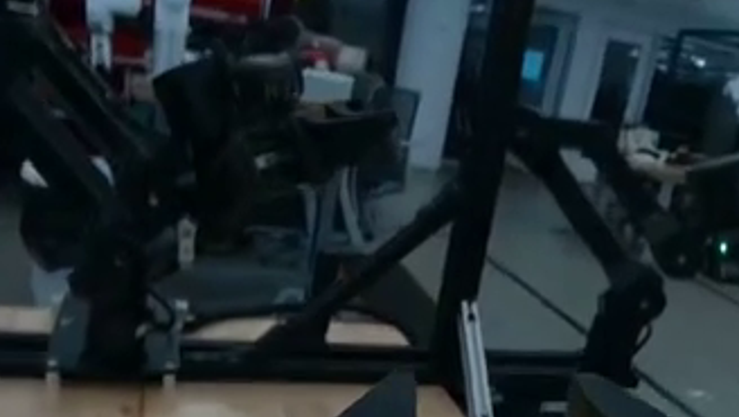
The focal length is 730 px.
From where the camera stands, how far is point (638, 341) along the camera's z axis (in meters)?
0.920

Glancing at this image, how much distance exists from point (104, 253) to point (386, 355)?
13.98 inches

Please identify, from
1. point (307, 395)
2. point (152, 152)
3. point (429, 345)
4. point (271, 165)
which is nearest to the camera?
point (271, 165)

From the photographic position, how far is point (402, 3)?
5476 mm

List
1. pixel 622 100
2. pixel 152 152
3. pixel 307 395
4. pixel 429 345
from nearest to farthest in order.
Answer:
pixel 152 152 < pixel 307 395 < pixel 429 345 < pixel 622 100

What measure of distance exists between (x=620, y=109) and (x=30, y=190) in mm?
5425

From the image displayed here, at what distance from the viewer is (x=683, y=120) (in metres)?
5.492

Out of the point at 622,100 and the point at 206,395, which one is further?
the point at 622,100

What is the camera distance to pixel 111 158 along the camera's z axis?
71.6 cm

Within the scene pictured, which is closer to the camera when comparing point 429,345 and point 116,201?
point 116,201

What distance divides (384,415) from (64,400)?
71.0 centimetres

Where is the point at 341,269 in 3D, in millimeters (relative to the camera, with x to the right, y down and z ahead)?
(-33, 76, 896)

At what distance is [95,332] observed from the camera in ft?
2.442

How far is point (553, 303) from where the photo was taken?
3.708 metres

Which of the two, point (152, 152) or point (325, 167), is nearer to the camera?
point (325, 167)

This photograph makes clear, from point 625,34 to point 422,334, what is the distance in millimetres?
5151

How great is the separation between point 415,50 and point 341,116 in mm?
5059

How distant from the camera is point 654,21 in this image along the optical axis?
217.33 inches

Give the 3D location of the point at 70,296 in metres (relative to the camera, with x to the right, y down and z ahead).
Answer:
(-0.310, 0.094, 0.785)

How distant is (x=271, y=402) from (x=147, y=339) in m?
0.146

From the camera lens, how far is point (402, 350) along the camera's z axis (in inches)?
36.03

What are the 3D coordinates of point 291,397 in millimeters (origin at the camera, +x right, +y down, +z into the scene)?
(-84, 207, 789)

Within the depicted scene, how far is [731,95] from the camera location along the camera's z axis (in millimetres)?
5290
